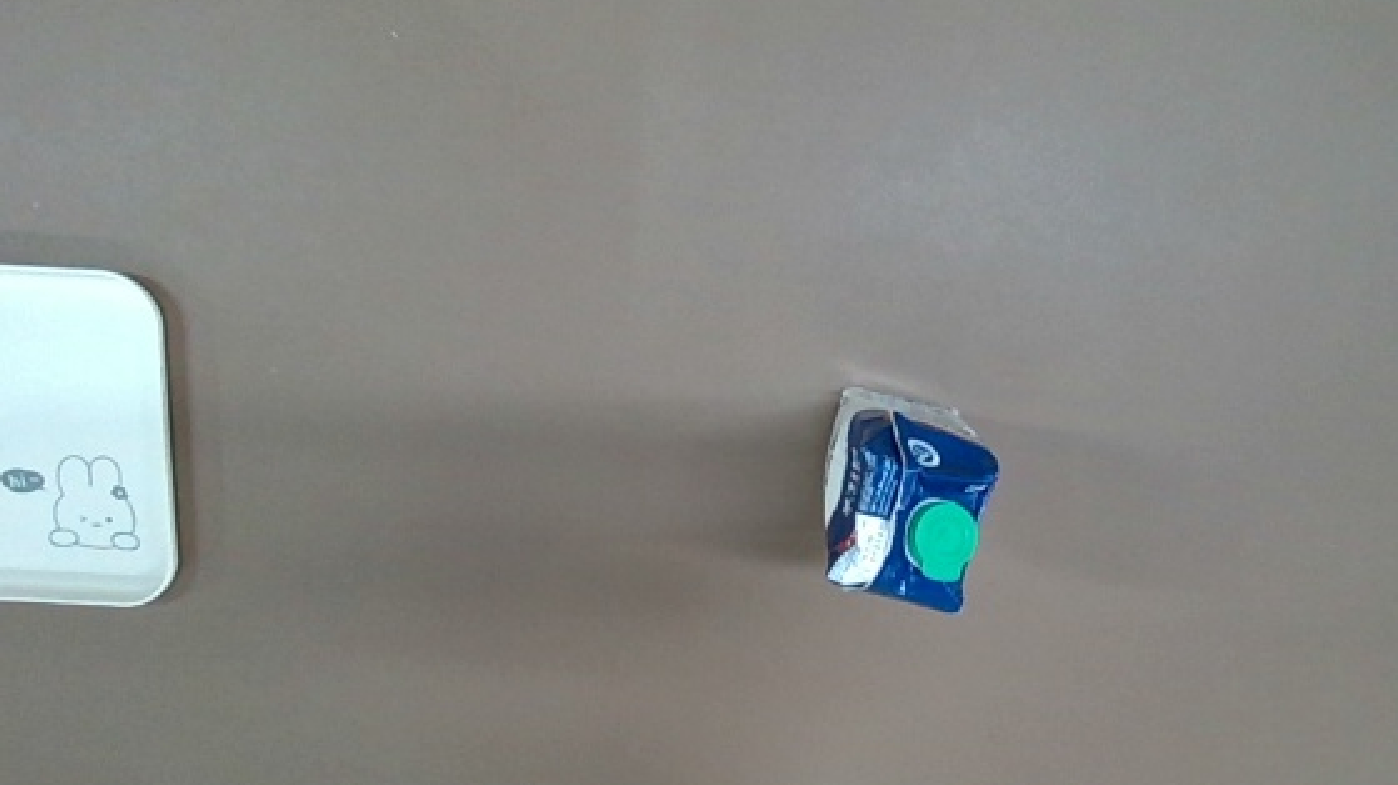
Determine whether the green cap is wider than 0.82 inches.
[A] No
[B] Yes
B
